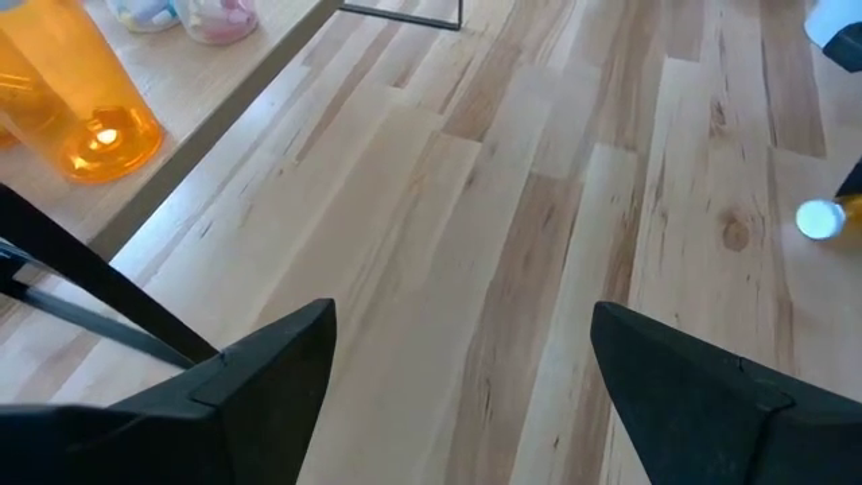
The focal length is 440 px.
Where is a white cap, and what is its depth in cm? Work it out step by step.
Position in the image: (822, 216)
Endpoints: (820, 200), (820, 239)
Span in pixels = 239 - 200 = 39 px
True span: about 2.8 cm
Depth = focal length * true span / span in pixels = 440 * 2.8 / 39 = 31.6 cm
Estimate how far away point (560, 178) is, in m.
0.35
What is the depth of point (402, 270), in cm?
30.6
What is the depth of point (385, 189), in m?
0.35
